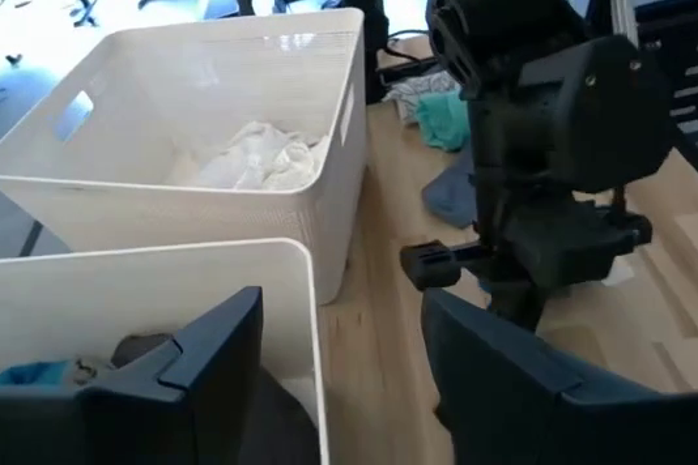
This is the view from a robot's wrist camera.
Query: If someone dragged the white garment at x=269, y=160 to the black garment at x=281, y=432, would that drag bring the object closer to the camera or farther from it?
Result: Closer.
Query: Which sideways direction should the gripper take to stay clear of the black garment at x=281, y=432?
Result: Right.
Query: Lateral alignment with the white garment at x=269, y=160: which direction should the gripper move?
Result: Left.
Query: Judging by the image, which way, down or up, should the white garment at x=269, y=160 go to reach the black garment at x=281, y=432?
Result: Down.
